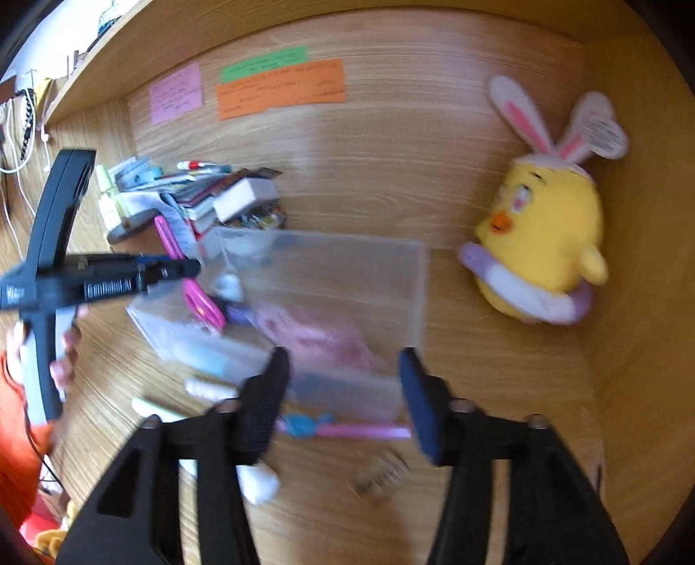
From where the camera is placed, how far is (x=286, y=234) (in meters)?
0.29

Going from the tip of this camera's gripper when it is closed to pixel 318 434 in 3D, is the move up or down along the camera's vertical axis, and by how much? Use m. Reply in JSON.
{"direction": "down", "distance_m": 0.075}

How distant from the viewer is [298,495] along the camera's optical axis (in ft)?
0.49

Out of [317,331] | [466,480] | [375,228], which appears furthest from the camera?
[375,228]

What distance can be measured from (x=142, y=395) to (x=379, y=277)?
293mm

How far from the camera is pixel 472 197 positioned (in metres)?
0.32

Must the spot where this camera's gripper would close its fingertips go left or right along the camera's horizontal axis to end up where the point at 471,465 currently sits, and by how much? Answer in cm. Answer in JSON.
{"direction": "right", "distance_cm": 3.0}

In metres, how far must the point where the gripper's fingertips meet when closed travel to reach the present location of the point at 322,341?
0.04

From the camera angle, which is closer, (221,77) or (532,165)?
(532,165)

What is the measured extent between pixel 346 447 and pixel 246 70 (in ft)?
1.54

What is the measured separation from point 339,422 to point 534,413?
6.80 inches

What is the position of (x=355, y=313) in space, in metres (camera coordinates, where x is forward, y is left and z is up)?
(0.290, -0.014, -0.027)

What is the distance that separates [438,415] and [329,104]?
1.180 feet

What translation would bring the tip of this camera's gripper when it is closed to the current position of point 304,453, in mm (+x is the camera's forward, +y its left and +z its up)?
(47, 30, -88)

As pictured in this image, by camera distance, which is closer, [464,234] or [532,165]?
[532,165]

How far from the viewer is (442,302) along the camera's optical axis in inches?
11.58

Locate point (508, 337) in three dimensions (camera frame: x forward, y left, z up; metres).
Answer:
(0.244, -0.176, -0.051)

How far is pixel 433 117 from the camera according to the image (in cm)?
26.9

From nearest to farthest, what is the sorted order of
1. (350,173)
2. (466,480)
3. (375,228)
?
1. (466,480)
2. (350,173)
3. (375,228)

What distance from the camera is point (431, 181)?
12.73 inches

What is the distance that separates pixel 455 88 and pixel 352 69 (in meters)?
0.13

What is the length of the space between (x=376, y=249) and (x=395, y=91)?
20.6 cm

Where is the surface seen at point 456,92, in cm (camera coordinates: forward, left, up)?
(23.8, -13.8, 23.6)

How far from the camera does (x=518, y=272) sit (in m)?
0.20

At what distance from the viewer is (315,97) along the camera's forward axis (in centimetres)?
29.0

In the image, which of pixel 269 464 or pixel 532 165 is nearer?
pixel 269 464

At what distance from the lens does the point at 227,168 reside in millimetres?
379
